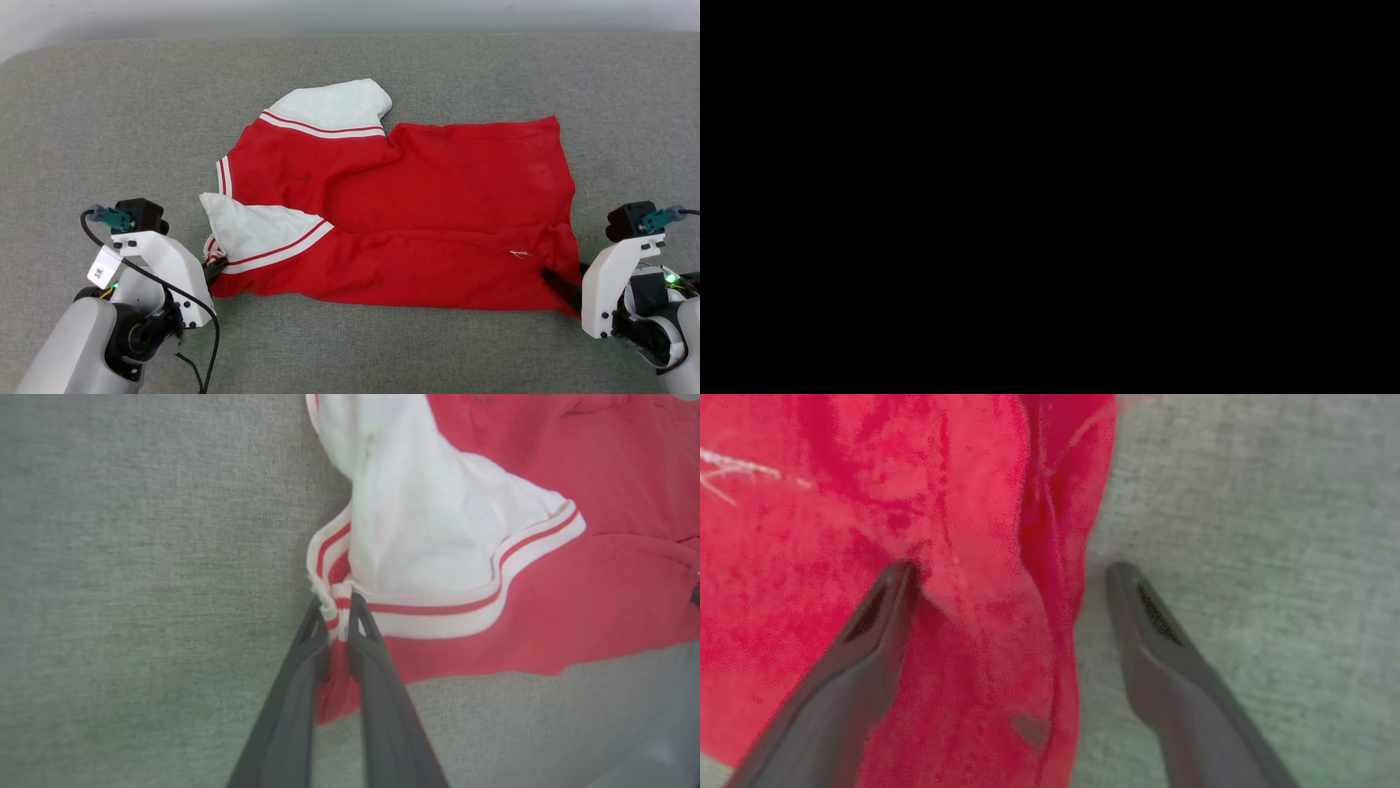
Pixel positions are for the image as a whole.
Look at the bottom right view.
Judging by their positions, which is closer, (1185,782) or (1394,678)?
(1185,782)

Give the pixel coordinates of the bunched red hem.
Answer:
[997, 613]

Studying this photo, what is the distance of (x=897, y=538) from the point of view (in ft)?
0.32

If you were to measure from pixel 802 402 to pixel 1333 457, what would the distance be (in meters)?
0.10

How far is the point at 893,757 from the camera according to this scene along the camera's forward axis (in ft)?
0.34

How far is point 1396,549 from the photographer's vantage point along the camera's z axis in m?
0.09

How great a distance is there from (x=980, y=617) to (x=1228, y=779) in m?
0.05

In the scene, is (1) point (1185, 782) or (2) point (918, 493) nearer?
(1) point (1185, 782)

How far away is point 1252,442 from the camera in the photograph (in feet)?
0.30

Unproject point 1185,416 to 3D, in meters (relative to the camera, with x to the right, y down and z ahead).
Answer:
(0.025, -0.033, 0.091)

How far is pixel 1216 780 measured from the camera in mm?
67

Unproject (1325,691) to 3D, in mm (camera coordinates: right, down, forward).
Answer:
(51, 19, 97)

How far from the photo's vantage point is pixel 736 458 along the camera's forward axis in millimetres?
95

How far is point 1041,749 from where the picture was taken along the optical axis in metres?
0.10

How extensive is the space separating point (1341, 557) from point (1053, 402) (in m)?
0.06

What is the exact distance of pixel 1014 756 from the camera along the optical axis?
0.10 meters

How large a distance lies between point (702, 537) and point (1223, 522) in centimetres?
11.1
